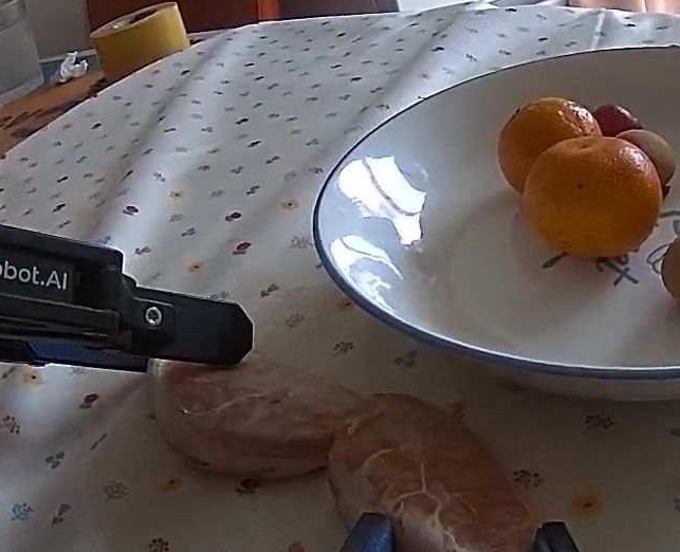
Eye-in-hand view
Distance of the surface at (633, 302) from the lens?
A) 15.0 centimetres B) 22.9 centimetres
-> B) 22.9 centimetres
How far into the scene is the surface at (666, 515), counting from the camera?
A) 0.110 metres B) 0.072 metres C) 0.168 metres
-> C) 0.168 metres
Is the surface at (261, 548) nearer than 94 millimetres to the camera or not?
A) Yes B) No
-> B) No
